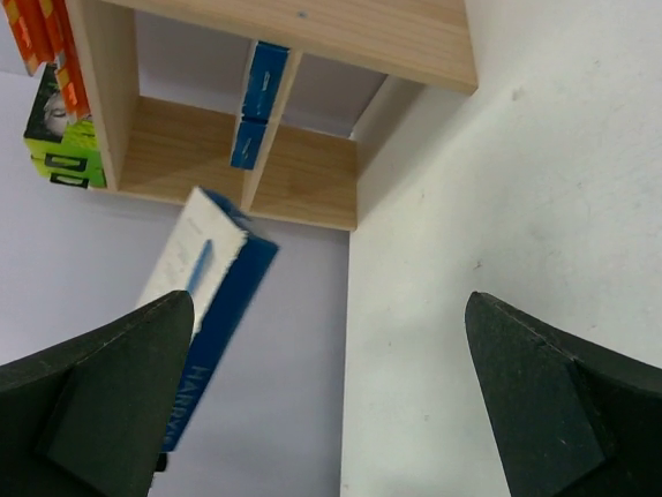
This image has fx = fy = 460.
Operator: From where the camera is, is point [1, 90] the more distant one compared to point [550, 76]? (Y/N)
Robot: Y.
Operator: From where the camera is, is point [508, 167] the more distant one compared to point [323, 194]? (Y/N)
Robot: N.
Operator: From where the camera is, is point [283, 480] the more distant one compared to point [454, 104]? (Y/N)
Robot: Y.
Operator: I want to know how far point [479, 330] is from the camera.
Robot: The camera depth at point [479, 330] is 13.6 cm.
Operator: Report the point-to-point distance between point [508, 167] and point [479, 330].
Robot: The straight-line distance between point [508, 167] and point [479, 330] is 33.9 cm.
